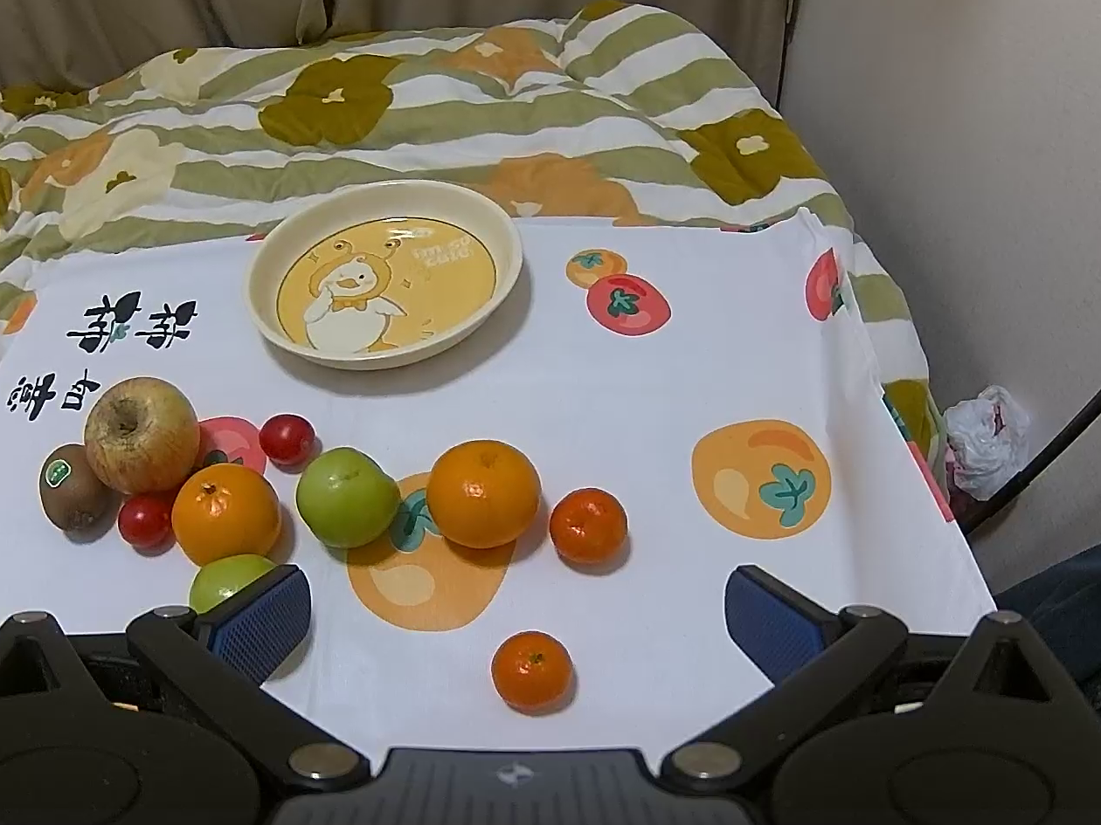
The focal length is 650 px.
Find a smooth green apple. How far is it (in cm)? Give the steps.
Location: (347, 498)
Opposite edges: (310, 463), (382, 536)
Apparent span = √((382 - 310)² + (536 - 463)²) = 103 px
Actual span ≈ 5.3 cm
Depth = focal length × actual span / apparent span = 650 × 5.3 / 103 = 33.4 cm
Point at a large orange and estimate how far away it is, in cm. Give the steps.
Location: (484, 493)
Opposite edges: (425, 495), (541, 495)
Apparent span = 541 - 425 = 116 px
Actual span ≈ 5.9 cm
Depth = focal length × actual span / apparent span = 650 × 5.9 / 116 = 33.1 cm
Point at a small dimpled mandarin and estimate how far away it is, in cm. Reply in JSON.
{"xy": [532, 670], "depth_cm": 27.8}
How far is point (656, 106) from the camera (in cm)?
101.3
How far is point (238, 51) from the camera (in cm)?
113.2
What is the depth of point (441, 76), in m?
0.948
